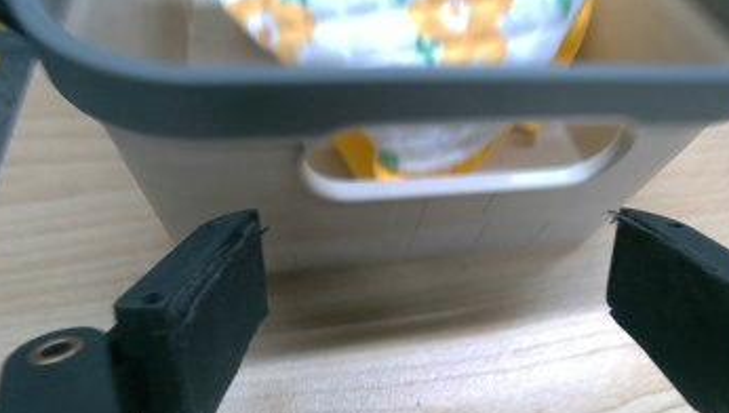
Query: Give me the range from the camera to the cloth at (407, 5). Reply in plain English.
Result: Seen from the camera, the cloth at (407, 5) lies at a depth of 123 millimeters.
Query: Depth-wise, the spot at pixel (430, 95) or the spot at pixel (601, 321): which comes first? Reply in plain English.
Result: Between the spot at pixel (430, 95) and the spot at pixel (601, 321), the lens is nearest to the spot at pixel (430, 95).
Query: Please tell me the depth of the bin at (407, 91) as seen from the camera. Reply in plain English.
Result: Looking through the camera, the bin at (407, 91) is about 94 millimeters away.
Query: camera to the spot at pixel (24, 135) distance pls
Reply in plain English.
Result: Along the camera's viewing axis, the spot at pixel (24, 135) is 188 millimeters out.
Query: Checking: how far is the spot at pixel (327, 243) from my camera right now? Reply in plain English.
Result: The spot at pixel (327, 243) lies at roughly 147 millimeters from the camera.
Query: Between the bin at (407, 91) and the cloth at (407, 5), how far is it? Reply in plain English.
Result: The cloth at (407, 5) and the bin at (407, 91) sit about 43 millimeters from each other.
Query: What is the depth value of the spot at pixel (494, 190)? Reply in plain English.
Result: The depth of the spot at pixel (494, 190) is 129 millimeters.
Query: how far away is the spot at pixel (430, 60) from the camera in this shot
Reply in plain English.
Result: Measured from the camera, the spot at pixel (430, 60) is 126 millimeters away.
